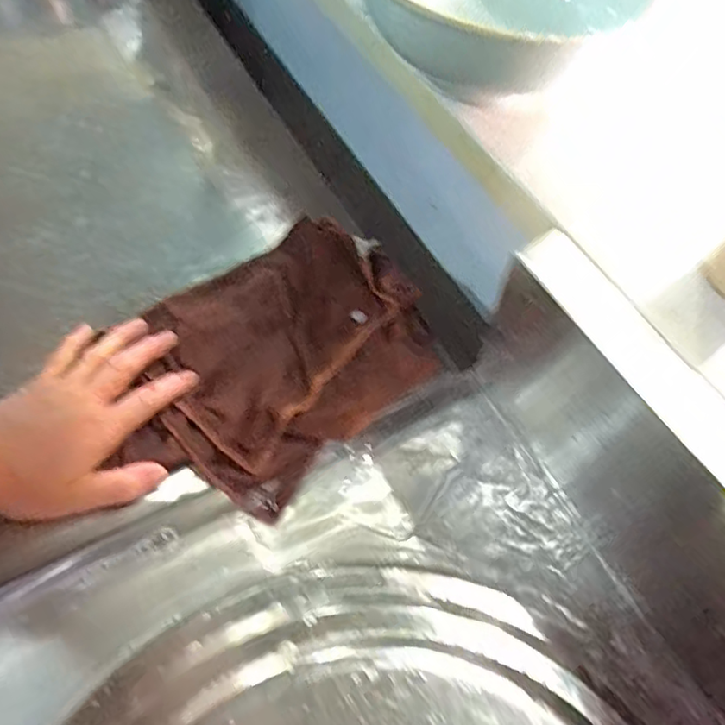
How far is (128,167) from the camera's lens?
121.9 centimetres

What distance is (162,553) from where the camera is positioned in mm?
397

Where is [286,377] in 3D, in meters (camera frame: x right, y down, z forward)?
(-0.057, 0.011, 0.441)

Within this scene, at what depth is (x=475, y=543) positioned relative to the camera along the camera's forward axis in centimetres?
42.6

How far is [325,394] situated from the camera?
0.44m

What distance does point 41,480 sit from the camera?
1.177 ft

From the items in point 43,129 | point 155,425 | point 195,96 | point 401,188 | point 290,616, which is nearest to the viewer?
point 290,616

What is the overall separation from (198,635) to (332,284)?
0.903ft

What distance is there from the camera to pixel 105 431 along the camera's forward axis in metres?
0.39

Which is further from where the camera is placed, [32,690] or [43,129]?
[43,129]

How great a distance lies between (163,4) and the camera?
2.960 ft

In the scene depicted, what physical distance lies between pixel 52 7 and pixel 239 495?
2.583ft

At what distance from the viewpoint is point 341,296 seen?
480 millimetres

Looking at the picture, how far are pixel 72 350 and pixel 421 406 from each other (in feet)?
0.87

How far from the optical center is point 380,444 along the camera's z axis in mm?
445

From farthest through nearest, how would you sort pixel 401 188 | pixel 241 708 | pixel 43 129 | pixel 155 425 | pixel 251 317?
1. pixel 43 129
2. pixel 401 188
3. pixel 251 317
4. pixel 155 425
5. pixel 241 708

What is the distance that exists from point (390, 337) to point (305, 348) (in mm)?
69

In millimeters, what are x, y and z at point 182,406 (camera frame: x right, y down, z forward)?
(-128, 31, 418)

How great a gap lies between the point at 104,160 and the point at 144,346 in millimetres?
884

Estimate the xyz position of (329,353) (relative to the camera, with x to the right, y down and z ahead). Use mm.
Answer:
(-26, -7, 453)

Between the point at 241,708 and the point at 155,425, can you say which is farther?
the point at 155,425

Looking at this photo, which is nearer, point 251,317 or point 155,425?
point 155,425

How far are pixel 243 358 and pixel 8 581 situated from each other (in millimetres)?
208
